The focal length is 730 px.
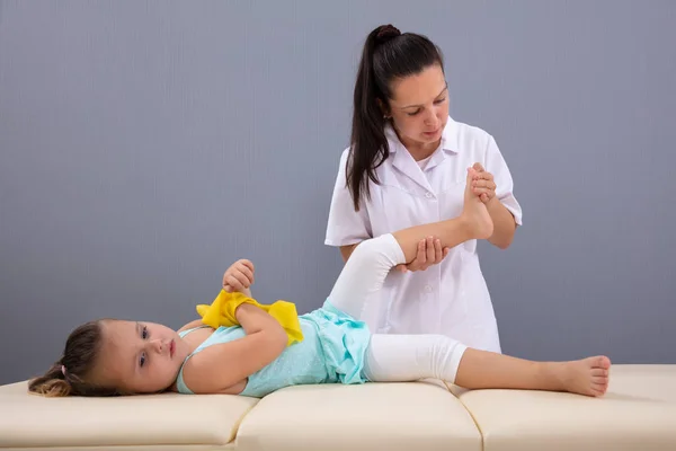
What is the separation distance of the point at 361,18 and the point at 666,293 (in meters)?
1.52

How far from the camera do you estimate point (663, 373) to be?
176 cm

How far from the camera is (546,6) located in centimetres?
270

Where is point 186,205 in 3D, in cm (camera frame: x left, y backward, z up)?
(57, -272, 7)

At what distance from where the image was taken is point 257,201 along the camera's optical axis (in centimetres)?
272

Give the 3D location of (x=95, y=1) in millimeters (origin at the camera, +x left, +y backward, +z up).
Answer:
(913, -2744, 841)

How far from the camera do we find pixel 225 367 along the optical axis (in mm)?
1539

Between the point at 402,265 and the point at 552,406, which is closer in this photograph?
the point at 552,406

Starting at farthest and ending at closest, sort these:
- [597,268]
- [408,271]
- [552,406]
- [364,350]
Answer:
[597,268]
[408,271]
[364,350]
[552,406]

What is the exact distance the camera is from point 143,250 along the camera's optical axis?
272 centimetres

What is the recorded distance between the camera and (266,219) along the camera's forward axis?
8.91ft

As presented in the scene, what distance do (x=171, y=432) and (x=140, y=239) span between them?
1623 mm

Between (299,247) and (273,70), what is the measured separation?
26.3 inches

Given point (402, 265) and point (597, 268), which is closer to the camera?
point (402, 265)

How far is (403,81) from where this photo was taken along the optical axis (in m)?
1.93

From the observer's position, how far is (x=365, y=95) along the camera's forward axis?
2.05 m

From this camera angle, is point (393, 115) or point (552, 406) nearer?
point (552, 406)

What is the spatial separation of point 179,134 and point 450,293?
1244mm

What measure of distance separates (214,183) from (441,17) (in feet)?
3.43

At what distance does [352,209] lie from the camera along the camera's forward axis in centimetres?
216

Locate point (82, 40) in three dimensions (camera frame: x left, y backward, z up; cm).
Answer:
(96, -274, 70)

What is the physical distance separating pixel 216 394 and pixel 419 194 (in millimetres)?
863

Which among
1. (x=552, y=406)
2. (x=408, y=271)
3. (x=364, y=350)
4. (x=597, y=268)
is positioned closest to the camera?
(x=552, y=406)
